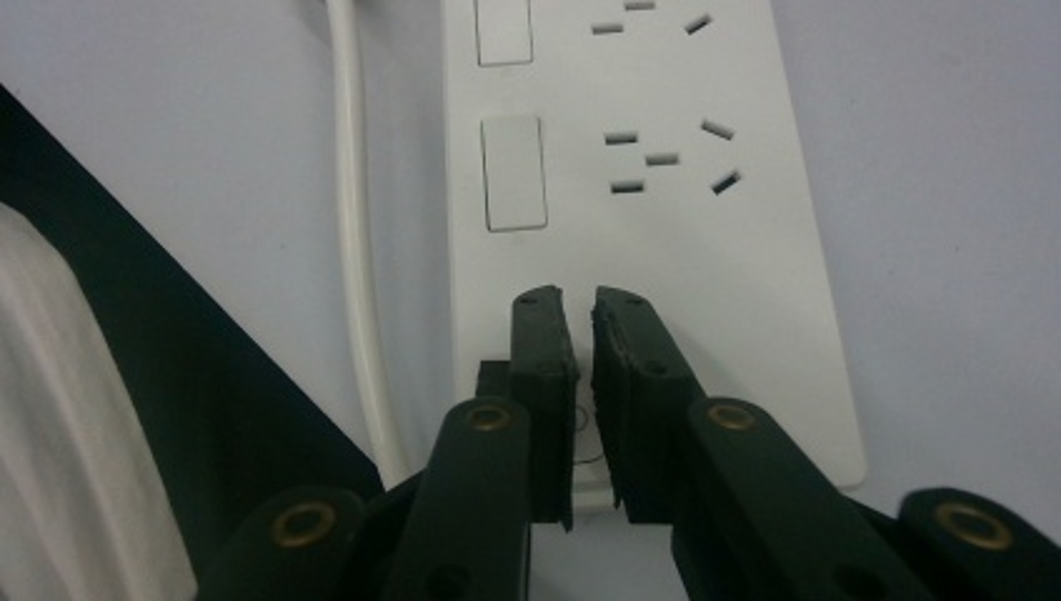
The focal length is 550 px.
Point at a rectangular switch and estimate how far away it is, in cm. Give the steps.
Pixel: (514, 174)
Opposite edges: (483, 175), (541, 171)
Apparent size = √((541 − 483)² + (175 − 171)²) = 58 px
Real size ≈ 1.4 cm
Distance from the camera = focal length × real size ÷ apparent size = 550 × 1.4 ÷ 58 = 13.3 cm
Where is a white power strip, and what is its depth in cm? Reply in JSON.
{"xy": [639, 189], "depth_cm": 12.9}
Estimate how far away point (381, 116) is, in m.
0.16
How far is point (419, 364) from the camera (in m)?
0.14
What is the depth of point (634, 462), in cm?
7.7
